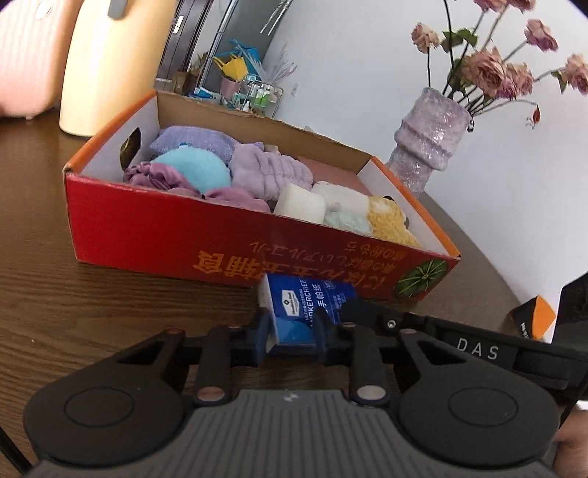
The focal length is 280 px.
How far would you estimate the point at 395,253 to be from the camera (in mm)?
200

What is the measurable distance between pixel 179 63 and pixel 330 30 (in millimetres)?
3234

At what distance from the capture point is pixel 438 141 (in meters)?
0.47

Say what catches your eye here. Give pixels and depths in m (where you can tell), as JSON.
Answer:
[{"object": "yellow thermos jug", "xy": [110, 66], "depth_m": 0.215}, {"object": "yellow plush", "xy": [390, 221], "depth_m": 0.268}, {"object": "purple vase", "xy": [426, 140], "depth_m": 0.476}, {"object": "red cardboard box", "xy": [154, 228], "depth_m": 0.141}, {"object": "blue tissue pack", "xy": [309, 309]}, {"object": "teal plush", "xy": [199, 169], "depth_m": 0.218}]

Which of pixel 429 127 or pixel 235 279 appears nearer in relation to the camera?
pixel 235 279

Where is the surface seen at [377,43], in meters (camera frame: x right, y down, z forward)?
(0.393, -0.928, 0.963)

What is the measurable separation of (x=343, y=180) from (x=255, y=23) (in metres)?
2.79

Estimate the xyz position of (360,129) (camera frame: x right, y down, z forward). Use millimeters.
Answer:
(287, -487, 1063)

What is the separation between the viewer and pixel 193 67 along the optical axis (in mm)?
3272

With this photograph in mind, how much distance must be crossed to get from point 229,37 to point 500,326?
3020 mm

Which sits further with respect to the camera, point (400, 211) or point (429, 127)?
point (429, 127)

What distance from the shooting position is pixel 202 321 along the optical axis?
16.4 centimetres

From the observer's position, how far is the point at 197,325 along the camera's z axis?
0.523ft

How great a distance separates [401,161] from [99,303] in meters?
0.57

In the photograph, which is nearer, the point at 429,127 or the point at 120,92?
the point at 120,92

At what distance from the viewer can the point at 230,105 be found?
6.709 feet

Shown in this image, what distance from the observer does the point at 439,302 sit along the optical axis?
0.971 ft

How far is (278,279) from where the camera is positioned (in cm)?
18.5
